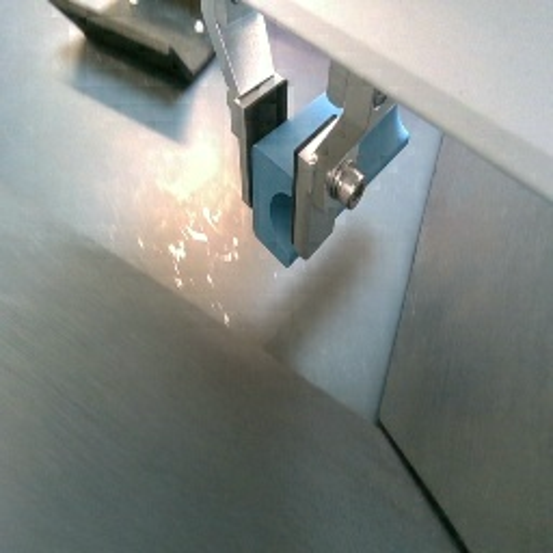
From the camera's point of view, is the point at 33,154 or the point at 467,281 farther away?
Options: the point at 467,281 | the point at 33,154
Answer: the point at 33,154
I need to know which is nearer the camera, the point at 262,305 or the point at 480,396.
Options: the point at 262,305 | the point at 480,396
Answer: the point at 480,396
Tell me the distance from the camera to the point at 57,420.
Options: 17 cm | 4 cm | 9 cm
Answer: 9 cm
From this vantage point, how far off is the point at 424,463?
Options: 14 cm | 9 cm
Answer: 14 cm
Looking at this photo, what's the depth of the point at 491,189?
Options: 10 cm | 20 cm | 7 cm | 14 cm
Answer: 20 cm
